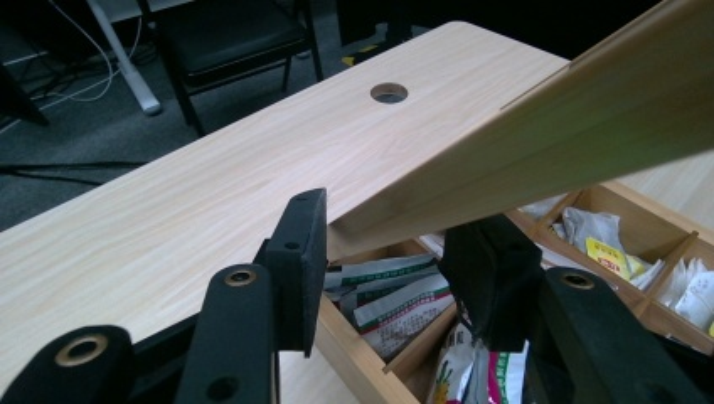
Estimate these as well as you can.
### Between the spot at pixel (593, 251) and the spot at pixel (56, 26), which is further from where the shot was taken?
The spot at pixel (56, 26).

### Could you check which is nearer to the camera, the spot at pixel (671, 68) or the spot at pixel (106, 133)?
The spot at pixel (671, 68).

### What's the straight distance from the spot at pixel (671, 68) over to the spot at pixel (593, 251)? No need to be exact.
245 mm.

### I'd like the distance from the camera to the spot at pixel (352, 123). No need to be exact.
440 mm.

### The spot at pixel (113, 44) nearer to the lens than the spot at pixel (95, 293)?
No.

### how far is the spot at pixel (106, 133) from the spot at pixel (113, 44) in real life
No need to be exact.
425 mm.

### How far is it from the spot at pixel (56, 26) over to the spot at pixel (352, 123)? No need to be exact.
1924 mm.

